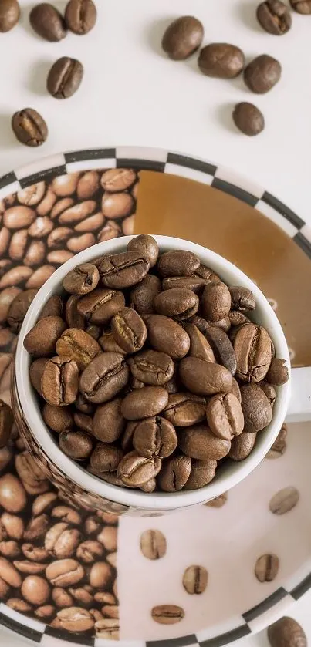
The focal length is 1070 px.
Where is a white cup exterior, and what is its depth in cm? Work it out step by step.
Location: (129, 494)
Endpoints: (82, 251), (210, 499)
Apparent size = sqrt((210 - 82)**2 + (499 - 251)**2) = 279 px
Actual size ~ 5.7 cm
Depth = focal length * actual size / apparent size = 1070 * 5.7 / 279 = 21.9 cm
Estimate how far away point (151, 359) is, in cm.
20.8
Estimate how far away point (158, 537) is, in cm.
25.6
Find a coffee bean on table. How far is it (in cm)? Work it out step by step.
Location: (221, 60)
Endpoints: (198, 58), (245, 62)
Apparent size = sqrt((245 - 198)**2 + (62 - 58)**2) = 47 px
Actual size ~ 1.3 cm
Depth = focal length * actual size / apparent size = 1070 * 1.3 / 47 = 29.6 cm
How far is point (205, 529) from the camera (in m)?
0.26
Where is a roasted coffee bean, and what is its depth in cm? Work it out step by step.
Location: (252, 352)
Endpoints: (251, 323), (252, 382)
Apparent size = sqrt((252 - 251)**2 + (382 - 323)**2) = 59 px
Actual size ~ 1.2 cm
Depth = focal length * actual size / apparent size = 1070 * 1.2 / 59 = 21.8 cm
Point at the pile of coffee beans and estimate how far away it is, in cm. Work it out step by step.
Location: (153, 369)
Endpoints: (54, 295), (251, 450)
Apparent size = sqrt((251 - 54)**2 + (450 - 295)**2) = 251 px
Actual size ~ 5.0 cm
Depth = focal length * actual size / apparent size = 1070 * 5.0 / 251 = 21.3 cm
